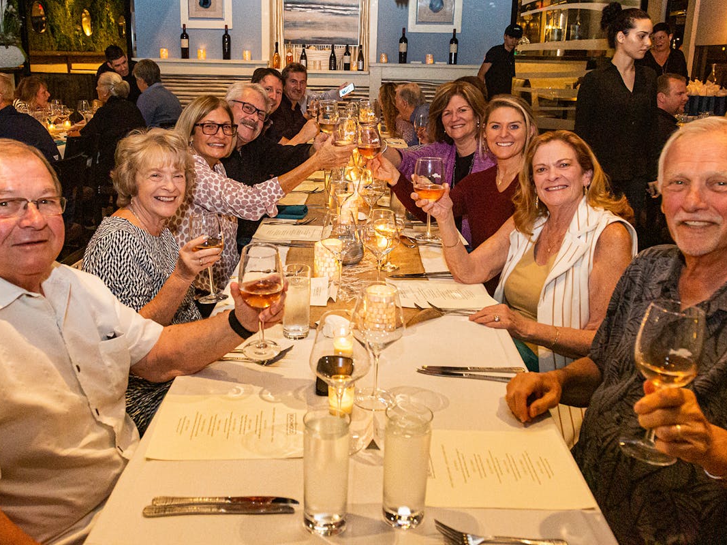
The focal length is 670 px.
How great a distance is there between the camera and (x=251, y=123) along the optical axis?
12.7 ft

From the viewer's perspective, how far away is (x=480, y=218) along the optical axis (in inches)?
123

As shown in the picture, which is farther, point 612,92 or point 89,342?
point 612,92

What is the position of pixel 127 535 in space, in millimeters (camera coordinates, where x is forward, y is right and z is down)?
(960, -341, 379)

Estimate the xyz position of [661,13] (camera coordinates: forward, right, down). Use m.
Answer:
(9.34, 4.10, -3.56)

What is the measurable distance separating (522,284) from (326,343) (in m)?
1.24

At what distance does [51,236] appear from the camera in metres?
1.34

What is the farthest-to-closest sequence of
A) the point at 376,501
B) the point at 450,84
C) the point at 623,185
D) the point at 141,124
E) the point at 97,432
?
the point at 141,124 > the point at 623,185 > the point at 450,84 > the point at 97,432 > the point at 376,501

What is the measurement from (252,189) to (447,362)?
63.8 inches

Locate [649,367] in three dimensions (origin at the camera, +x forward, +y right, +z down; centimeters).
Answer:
(111, 47, 16)

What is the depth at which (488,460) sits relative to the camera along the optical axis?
1.18 meters

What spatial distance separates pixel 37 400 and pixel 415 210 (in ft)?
7.78

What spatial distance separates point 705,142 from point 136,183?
167 cm

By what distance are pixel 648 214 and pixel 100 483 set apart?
13.1 feet

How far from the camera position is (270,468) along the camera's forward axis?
1.14m

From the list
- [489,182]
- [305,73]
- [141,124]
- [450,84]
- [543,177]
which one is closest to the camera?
[543,177]

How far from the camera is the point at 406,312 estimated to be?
1906 mm

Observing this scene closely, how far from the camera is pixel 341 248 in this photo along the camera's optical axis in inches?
81.9

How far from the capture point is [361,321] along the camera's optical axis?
4.34 ft

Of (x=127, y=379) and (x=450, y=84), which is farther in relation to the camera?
(x=450, y=84)

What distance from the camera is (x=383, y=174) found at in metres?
3.29

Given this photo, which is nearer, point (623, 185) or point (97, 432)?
point (97, 432)

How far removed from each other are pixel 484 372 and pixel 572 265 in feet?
2.45
